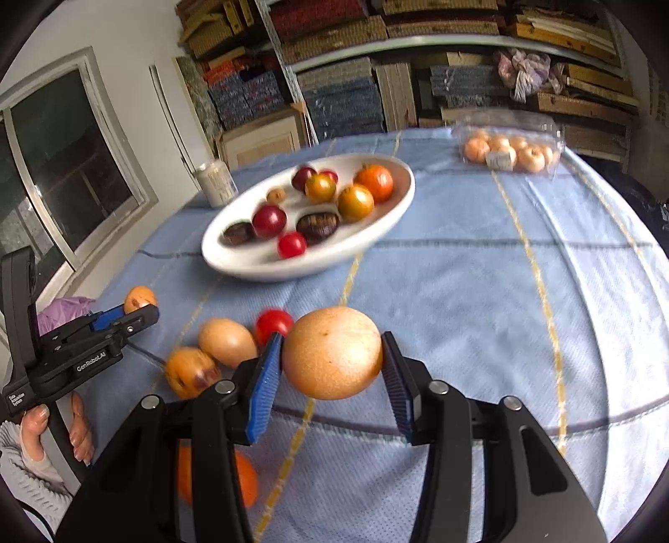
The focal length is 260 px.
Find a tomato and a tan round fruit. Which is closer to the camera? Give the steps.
Tomato: at (272, 319), depth ≈ 17.3 cm
Tan round fruit: at (333, 357), depth ≈ 10.0 cm
Comparison: 10.0 < 17.3
Closer: tan round fruit
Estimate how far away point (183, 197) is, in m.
1.323
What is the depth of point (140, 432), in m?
0.048
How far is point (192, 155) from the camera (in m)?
1.321
